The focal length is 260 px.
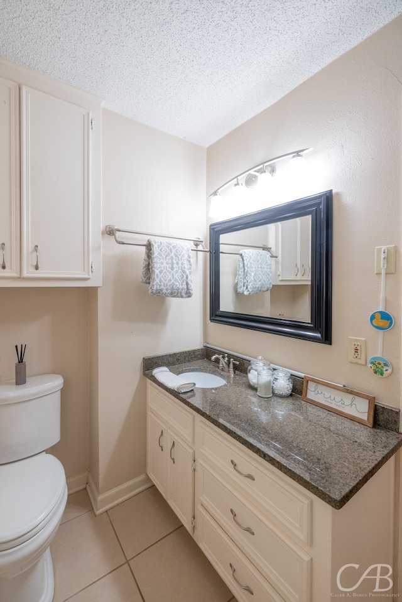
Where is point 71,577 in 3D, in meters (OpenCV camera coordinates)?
(-0.60, 1.29, 1.21)

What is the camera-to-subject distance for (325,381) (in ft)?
3.94

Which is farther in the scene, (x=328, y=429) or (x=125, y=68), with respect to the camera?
(x=125, y=68)

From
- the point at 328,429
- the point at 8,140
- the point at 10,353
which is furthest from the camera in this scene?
the point at 10,353

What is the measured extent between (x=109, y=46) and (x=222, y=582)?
2.48m

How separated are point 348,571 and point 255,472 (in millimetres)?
363

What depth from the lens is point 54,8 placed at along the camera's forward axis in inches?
38.5

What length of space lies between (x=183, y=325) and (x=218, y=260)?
0.52 m

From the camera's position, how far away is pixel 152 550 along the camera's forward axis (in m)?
1.34

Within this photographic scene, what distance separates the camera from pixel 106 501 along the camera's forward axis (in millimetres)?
1586

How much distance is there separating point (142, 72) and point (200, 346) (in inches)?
64.7

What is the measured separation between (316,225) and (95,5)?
1228 millimetres

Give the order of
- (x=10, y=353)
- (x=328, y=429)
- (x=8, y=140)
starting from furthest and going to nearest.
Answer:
(x=10, y=353) → (x=8, y=140) → (x=328, y=429)

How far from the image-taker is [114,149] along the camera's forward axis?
5.10ft

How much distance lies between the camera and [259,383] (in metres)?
1.30

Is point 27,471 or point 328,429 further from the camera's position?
point 27,471

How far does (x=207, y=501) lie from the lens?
115 centimetres

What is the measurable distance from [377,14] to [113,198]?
4.59 feet

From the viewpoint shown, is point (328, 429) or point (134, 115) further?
point (134, 115)

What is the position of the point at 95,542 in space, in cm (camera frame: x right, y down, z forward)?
(-56, 128, 138)

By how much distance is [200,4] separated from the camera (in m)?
0.96

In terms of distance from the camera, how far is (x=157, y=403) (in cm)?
157

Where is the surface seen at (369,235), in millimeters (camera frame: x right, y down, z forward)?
(689, -271, 1063)
